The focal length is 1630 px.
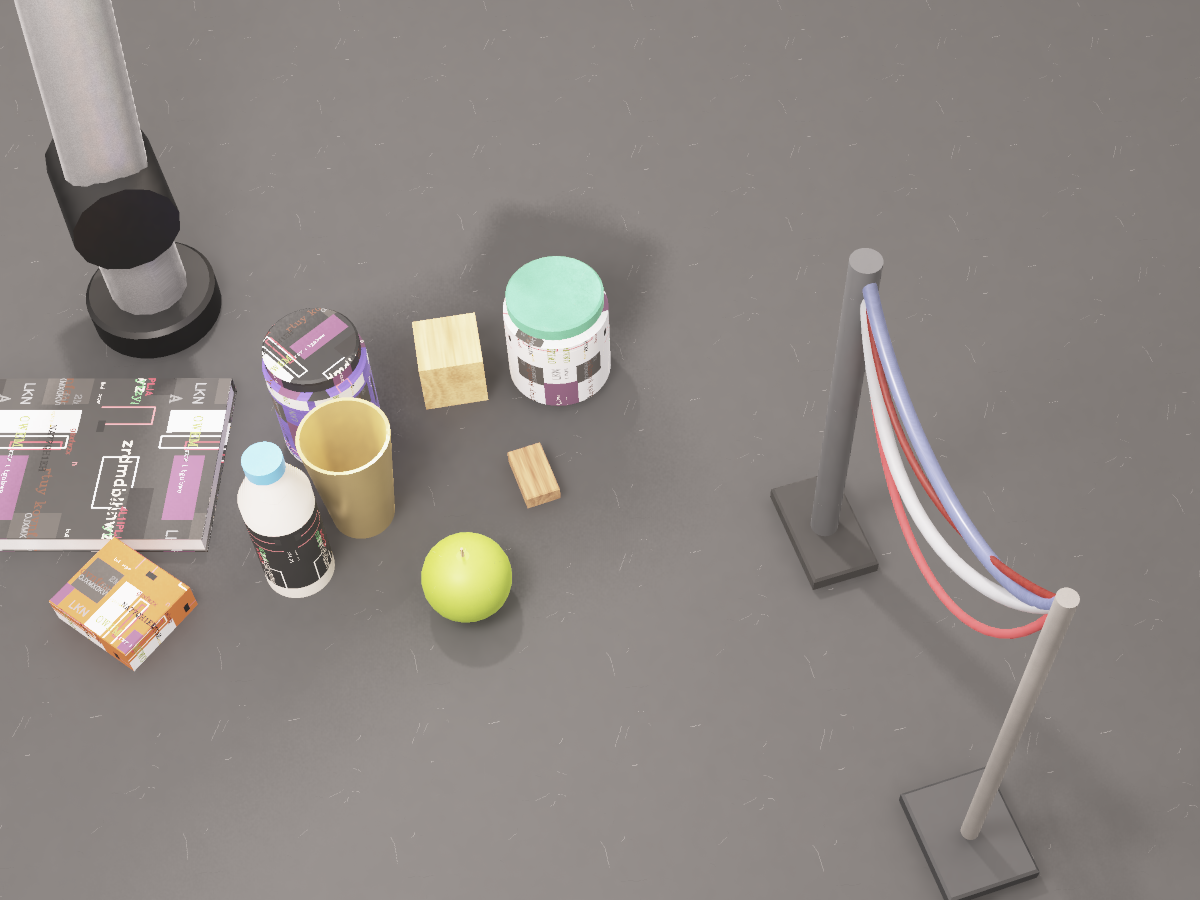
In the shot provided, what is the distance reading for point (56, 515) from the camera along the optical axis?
132.3cm

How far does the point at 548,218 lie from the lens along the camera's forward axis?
4.984 feet

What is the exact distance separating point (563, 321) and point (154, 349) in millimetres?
376

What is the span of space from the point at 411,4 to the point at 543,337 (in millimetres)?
549

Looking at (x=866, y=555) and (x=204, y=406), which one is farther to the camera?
(x=204, y=406)

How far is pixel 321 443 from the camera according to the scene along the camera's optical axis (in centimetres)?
129.0

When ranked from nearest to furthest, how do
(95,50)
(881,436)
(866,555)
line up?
1. (881,436)
2. (95,50)
3. (866,555)

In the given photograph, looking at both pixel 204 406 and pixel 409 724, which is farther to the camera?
pixel 204 406

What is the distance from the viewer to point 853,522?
4.277ft

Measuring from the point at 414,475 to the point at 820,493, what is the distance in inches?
13.42

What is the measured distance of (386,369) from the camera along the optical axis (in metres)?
1.424

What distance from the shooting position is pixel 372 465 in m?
1.237

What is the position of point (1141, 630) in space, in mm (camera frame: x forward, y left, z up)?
(1258, -417, -139)

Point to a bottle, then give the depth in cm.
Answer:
(284, 523), 120.8 cm

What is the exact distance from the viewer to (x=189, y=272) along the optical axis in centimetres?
144.8

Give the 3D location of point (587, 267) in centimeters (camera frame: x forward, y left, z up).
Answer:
(134.7, 1.0, 15.0)

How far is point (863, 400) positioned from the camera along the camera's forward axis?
54.73 inches

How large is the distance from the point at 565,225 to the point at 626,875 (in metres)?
0.623
